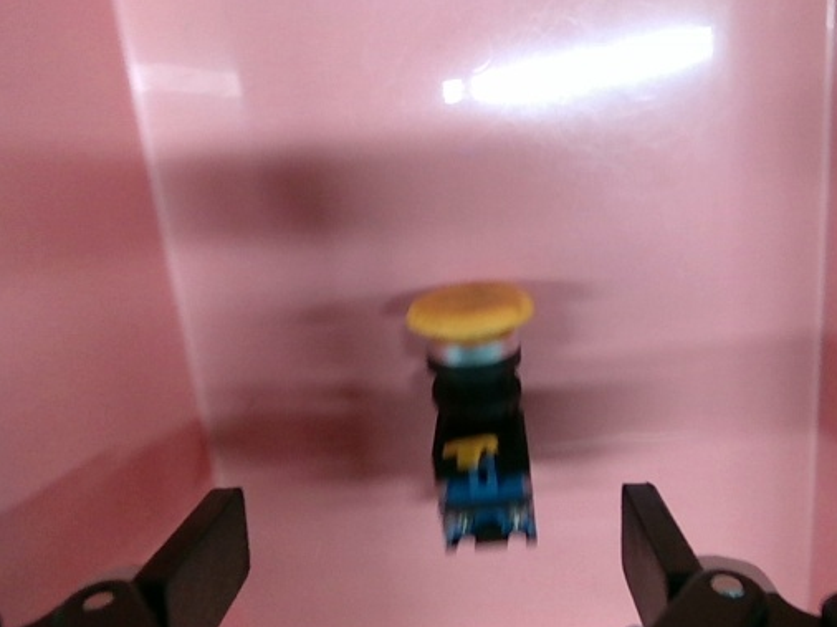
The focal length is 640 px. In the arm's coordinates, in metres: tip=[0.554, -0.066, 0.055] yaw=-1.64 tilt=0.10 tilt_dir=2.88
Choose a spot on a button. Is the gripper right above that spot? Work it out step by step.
Button: at (472, 416)
Where the gripper would land: (440, 484)
Offset right in the picture ~ 0.009 m
Offset up in the picture ~ 0.016 m
Picture right, in the arm's axes = (cos(yaw), sin(yaw)) = (cos(-1.64), sin(-1.64)) = (-0.069, -0.998)
Picture up, in the arm's axes = (-sin(yaw), cos(yaw)) = (0.998, -0.069)
Move = offset right * picture right + offset up * picture up = 0.009 * (-0.069, -0.998) + 0.016 * (0.998, -0.069) = (0.015, -0.010) m
New position = tip + move = (0.554, -0.066) + (0.015, -0.010) = (0.569, -0.076) m
Length of the move = sqrt(0.015**2 + (-0.010)**2) = 0.018 m
Lined up (within 0.02 m)? 0.018 < 0.02, so yes
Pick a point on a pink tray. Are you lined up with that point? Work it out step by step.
Pink tray: at (95, 291)
Where the gripper would land: (440, 484)
Offset right in the picture ~ -0.095 m
Offset up in the picture ~ 0.053 m
Picture right, in the arm's axes = (cos(yaw), sin(yaw)) = (cos(-1.64), sin(-1.64)) = (-0.069, -0.998)
Picture up, in the arm's axes = (-sin(yaw), cos(yaw)) = (0.998, -0.069)
Move = offset right * picture right + offset up * picture up = -0.095 * (-0.069, -0.998) + 0.053 * (0.998, -0.069) = (0.059, 0.091) m
New position = tip + move = (0.554, -0.066) + (0.059, 0.091) = (0.613, 0.025) m
Length of the move = sqrt(0.059**2 + 0.091**2) = 0.108 m
Lined up (within 0.02 m)? 0.108 >= 0.02, so no
